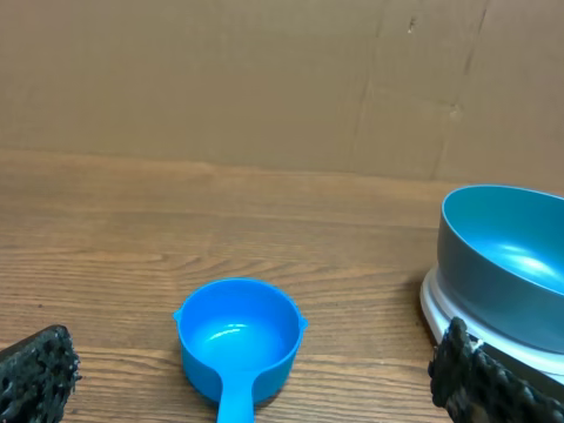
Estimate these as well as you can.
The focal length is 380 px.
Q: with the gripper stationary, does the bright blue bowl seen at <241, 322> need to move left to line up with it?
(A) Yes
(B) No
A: B
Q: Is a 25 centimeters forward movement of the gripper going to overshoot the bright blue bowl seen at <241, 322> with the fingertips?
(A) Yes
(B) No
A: A
